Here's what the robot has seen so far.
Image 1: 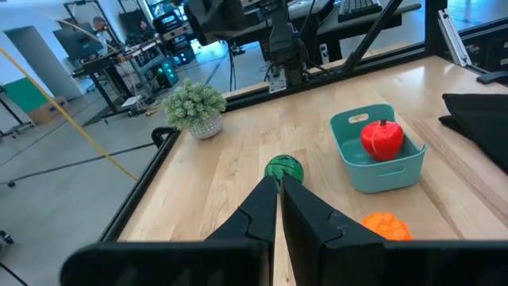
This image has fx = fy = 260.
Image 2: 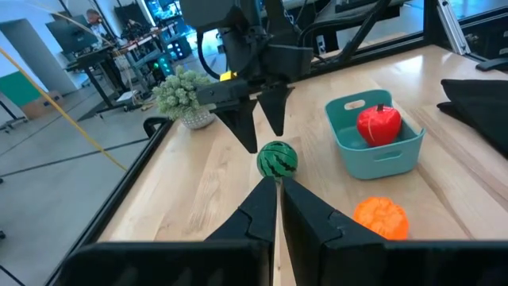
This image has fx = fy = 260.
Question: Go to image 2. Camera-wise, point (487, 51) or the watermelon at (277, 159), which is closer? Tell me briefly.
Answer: the watermelon at (277, 159)

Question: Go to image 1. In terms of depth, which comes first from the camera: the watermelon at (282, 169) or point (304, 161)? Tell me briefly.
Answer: The watermelon at (282, 169) sits closer.

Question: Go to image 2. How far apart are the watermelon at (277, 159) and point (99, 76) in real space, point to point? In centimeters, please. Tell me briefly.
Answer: That's roughly 520.4 centimeters.

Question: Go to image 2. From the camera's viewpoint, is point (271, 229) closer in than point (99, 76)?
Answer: Yes

